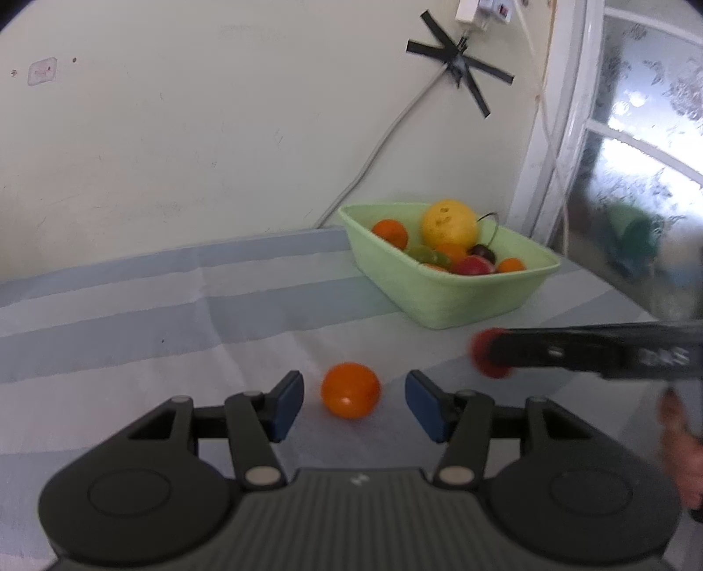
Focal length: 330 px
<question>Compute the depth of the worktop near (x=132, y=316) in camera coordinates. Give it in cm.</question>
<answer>Depth: 20.2 centimetres.</answer>
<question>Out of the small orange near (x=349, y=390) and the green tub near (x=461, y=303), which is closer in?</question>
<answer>The small orange, by the look of it.</answer>
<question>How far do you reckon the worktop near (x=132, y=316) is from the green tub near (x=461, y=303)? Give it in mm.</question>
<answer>About 241 millimetres.</answer>
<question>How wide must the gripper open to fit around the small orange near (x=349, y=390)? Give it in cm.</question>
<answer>Best guess: 3.0 centimetres.</answer>
